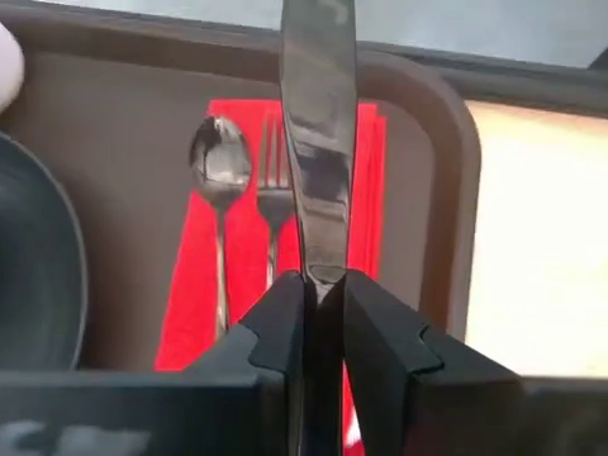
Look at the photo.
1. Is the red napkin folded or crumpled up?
Folded flat
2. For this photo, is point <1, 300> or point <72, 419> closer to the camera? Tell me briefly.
Point <72, 419> is nearer the lens.
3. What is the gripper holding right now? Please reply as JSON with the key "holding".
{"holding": "table knife"}
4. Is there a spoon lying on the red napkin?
Yes, a metal spoon is lying on the red napkin.
